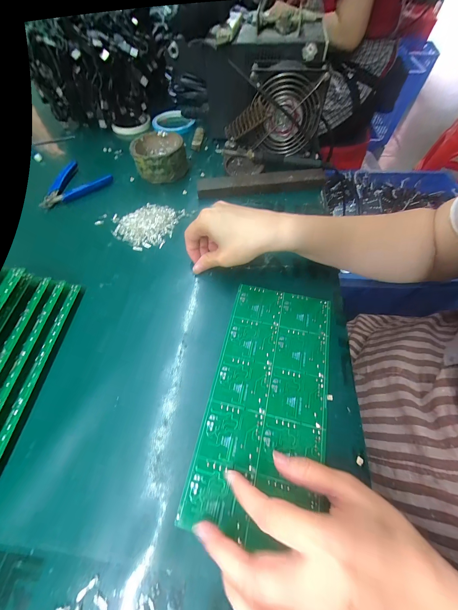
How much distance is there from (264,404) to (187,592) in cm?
13.7

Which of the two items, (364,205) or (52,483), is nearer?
(52,483)

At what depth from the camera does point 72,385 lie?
0.785 feet

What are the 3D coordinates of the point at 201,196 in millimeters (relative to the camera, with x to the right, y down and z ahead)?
(-45, -175, 384)

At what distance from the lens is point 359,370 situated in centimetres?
32.5

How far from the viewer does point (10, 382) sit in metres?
0.222

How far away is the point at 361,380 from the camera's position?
0.313m

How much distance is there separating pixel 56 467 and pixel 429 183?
127.8 centimetres

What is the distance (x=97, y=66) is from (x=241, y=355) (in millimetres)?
543

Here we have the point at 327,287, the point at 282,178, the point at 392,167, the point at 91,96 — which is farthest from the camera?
the point at 392,167

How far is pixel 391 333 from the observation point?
1.091 feet

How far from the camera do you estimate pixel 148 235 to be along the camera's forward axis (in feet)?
1.117

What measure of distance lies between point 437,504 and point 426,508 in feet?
0.034

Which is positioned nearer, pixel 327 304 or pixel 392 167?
pixel 327 304

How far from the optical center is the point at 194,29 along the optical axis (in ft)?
1.533

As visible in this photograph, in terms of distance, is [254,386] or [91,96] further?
[91,96]

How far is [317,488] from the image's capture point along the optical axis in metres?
0.176

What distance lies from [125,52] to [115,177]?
21.0 centimetres

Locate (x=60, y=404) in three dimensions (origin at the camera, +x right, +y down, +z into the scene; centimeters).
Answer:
(-16.2, 9.6, 22.8)

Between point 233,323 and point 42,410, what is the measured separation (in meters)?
0.202

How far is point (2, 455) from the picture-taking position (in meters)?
0.204

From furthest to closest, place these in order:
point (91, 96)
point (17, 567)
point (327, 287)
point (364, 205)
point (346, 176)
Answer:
point (346, 176), point (364, 205), point (91, 96), point (327, 287), point (17, 567)

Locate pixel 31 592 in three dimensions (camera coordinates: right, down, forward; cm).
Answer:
(-13.9, 20.3, 16.7)
